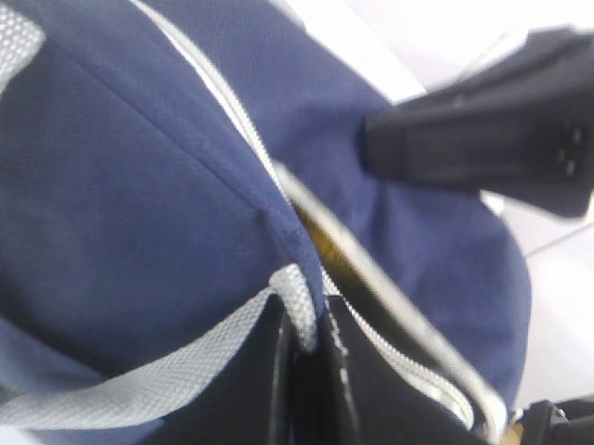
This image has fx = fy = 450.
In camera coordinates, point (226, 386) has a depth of 7.7 cm.
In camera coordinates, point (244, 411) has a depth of 6.9 cm.
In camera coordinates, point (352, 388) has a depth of 7.5 cm.
